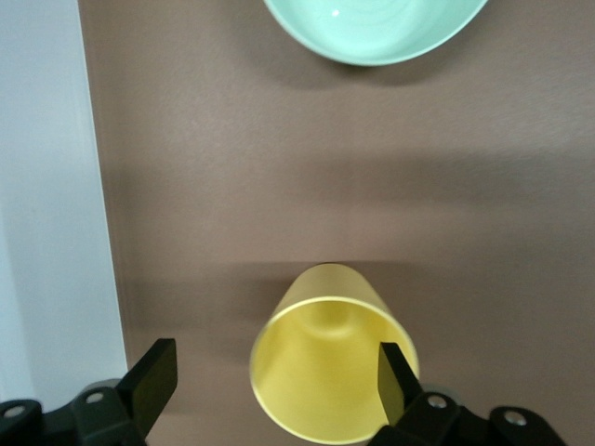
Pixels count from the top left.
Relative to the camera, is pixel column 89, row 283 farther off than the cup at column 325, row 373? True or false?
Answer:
true
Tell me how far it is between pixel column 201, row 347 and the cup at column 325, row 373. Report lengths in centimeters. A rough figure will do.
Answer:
roughly 10 cm
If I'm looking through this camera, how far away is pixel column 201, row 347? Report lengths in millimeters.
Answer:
roughly 258 mm
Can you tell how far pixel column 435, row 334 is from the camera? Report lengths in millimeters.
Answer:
roughly 244 mm
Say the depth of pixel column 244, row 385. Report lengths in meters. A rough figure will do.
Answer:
roughly 0.26 m
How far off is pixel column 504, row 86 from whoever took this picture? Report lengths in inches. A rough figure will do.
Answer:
roughly 8 in
